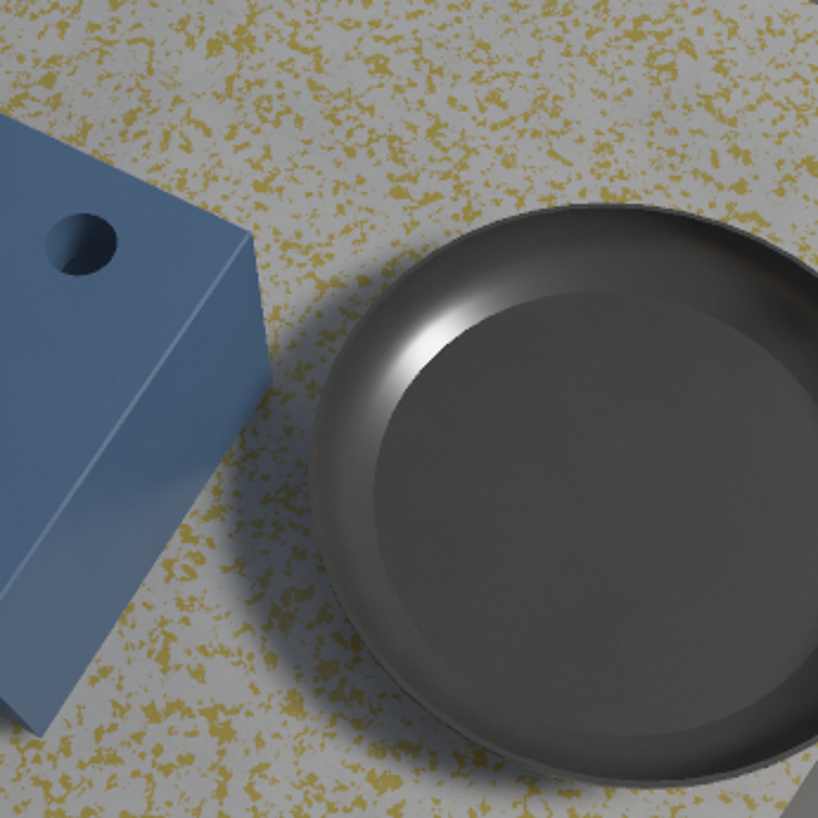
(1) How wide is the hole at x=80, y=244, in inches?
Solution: 0.5
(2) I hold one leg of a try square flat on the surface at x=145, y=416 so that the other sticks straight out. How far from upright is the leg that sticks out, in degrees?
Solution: 90
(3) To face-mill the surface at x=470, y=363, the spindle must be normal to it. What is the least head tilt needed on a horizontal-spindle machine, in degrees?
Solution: 90
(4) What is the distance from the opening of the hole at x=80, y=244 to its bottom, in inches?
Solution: 0.4
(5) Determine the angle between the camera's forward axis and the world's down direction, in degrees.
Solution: 26
